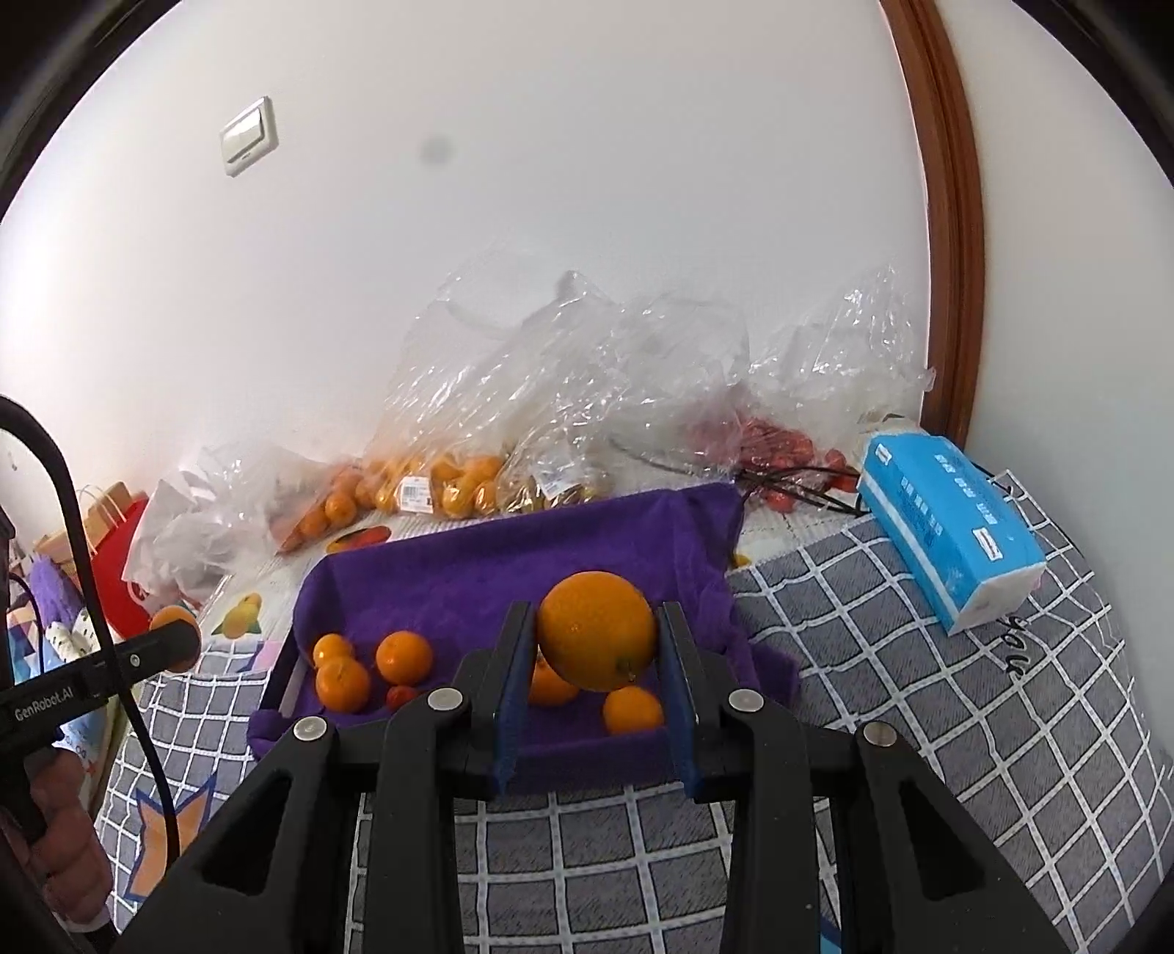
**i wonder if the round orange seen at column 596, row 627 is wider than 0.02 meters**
yes

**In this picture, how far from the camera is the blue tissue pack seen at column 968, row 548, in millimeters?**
about 206 millimeters

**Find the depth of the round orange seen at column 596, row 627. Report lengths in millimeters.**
about 105 millimeters

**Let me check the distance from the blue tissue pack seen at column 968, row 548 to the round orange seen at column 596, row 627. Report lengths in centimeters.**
about 24.9 centimeters

